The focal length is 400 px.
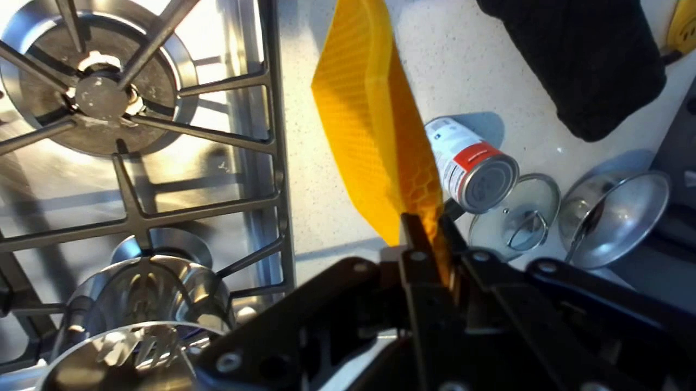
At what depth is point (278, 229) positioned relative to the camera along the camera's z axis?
0.468 meters

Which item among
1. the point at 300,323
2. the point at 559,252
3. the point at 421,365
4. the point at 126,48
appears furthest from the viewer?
the point at 559,252

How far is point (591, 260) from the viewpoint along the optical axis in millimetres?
736

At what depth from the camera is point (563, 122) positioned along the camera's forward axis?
554 mm

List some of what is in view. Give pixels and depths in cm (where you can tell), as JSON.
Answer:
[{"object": "red-and-white can", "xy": [468, 163], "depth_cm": 42.5}, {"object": "placemat", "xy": [359, 108]}, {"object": "glass lid", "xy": [522, 214]}]

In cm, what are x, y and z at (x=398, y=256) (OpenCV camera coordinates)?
(1.6, 2.1, 13.7)

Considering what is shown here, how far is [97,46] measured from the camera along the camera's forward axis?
12.88 inches

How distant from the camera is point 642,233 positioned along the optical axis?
0.693m

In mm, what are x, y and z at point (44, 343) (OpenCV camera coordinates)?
(-343, 165, 449)

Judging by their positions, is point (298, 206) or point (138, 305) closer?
point (138, 305)

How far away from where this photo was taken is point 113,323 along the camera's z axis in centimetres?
34.9

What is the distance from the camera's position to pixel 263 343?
8.9 cm

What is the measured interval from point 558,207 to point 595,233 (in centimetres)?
10.7

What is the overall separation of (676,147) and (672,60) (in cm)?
18.6

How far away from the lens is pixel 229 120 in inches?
16.68

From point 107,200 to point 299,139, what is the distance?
0.214 meters

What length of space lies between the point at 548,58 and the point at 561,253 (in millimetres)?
438

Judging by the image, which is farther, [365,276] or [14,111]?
[14,111]
